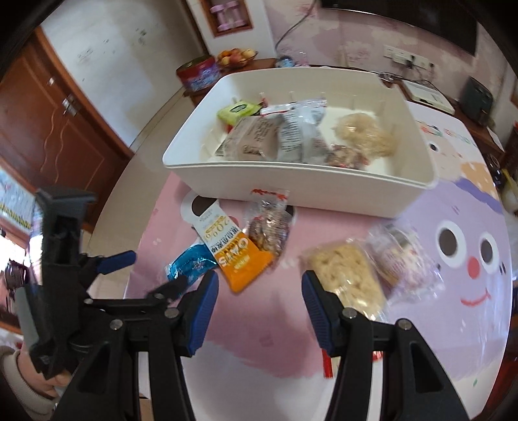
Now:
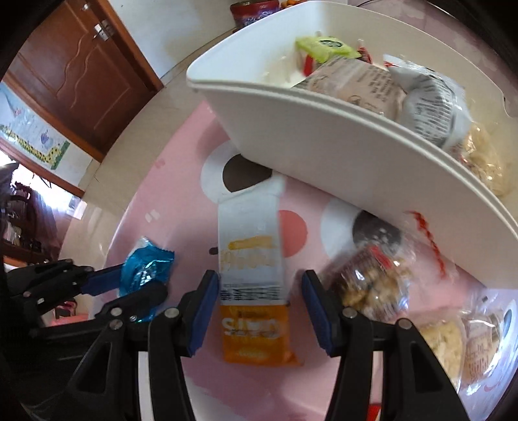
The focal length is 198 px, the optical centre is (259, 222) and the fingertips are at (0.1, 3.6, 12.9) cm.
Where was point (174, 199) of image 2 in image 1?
[168, 228]
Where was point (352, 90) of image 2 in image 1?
[244, 141]
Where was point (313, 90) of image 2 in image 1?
[225, 150]
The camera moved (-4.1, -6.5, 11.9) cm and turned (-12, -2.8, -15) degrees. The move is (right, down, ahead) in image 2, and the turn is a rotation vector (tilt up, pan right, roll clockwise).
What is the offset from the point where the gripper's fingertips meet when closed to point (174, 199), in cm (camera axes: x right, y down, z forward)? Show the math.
Same point in image 1: (168, 228)
Lens distortion: small
Corrected for the turn = (168, 228) rotated by (12, 2.8, 15) degrees = (184, 164)
Shift in y = 164 - 199 = -35 px
Pixels from centre = 164 - 222 = -58 px
Depth = (focal length · move down - pixels from centre · move ahead) / shift = (198 · (-6.5) - (-58) · 11.9) / (-35) = (-1287 - (-690.2)) / (-35) = -596.8 / (-35) = 17.1 cm
Right of the camera ≈ -8.0 cm
Down from the camera ≈ -2.2 cm
From the fingertips = (right, down, depth) - fingertips = (-8.0, -2.2, 17.1) - (0.1, 3.6, 12.9) = (-8.1, -5.8, 4.2) cm
Would closing now pinch that exact spot? no
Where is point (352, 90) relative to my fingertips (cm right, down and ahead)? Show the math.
Same point in image 1: (244, 141)
Lens distortion: too large to triangulate
Depth ≈ 11.0 cm
Right of the camera ≈ 6.8 cm
Down from the camera ≈ -9.7 cm
From the fingertips = (right, down, depth) - fingertips = (6.8, -9.7, 11.0) - (0.1, 3.6, 12.9) = (6.7, -13.3, -1.9) cm
Would closing now pinch that exact spot? no
